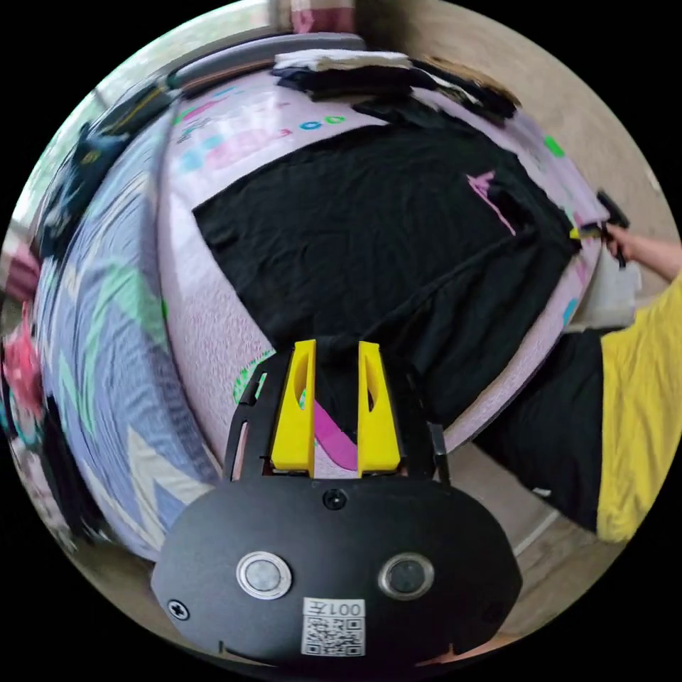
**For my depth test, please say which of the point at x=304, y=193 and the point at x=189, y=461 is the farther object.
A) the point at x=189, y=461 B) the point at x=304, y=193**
B)

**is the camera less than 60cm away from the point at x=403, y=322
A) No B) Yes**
B)

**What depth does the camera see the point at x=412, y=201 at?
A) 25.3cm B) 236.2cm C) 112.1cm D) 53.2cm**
A)

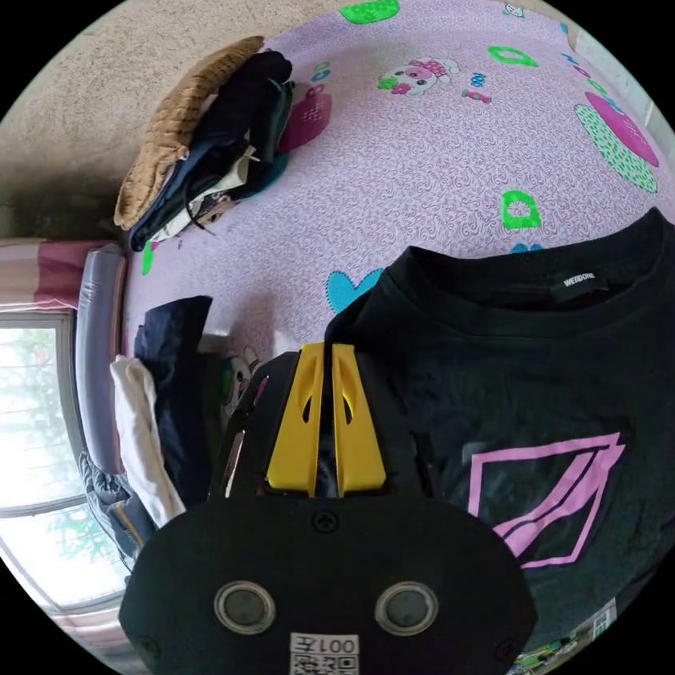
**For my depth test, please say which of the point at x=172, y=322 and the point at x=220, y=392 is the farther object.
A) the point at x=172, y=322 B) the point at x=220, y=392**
B)

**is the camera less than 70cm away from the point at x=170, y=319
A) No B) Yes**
B)

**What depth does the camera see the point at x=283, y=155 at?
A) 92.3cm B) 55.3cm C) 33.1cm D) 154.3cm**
C)

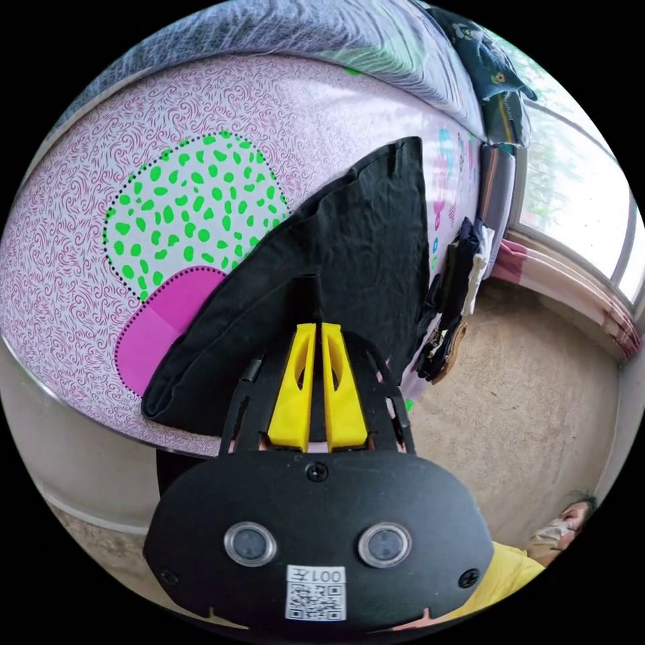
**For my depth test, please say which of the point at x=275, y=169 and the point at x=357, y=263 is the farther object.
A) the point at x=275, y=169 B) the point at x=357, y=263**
B)

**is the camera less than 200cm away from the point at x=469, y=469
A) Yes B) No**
A)

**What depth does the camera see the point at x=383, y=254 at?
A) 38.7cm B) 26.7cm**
B)

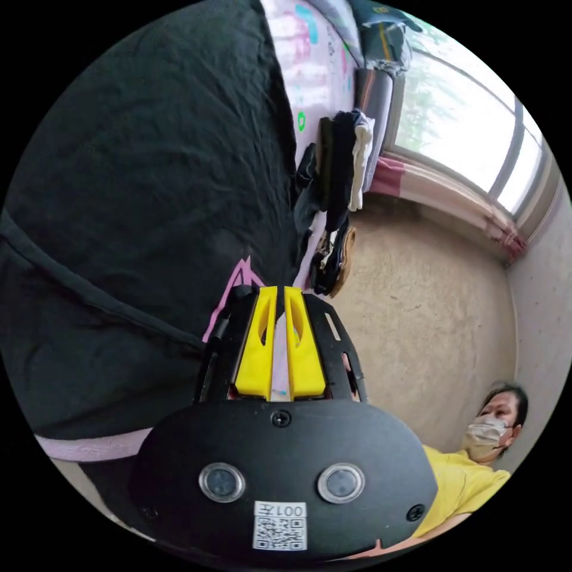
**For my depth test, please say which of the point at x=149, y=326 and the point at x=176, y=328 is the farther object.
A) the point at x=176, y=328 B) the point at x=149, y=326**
A)

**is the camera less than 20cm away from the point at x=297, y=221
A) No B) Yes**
A)

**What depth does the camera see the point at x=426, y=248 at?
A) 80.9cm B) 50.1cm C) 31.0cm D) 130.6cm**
D)

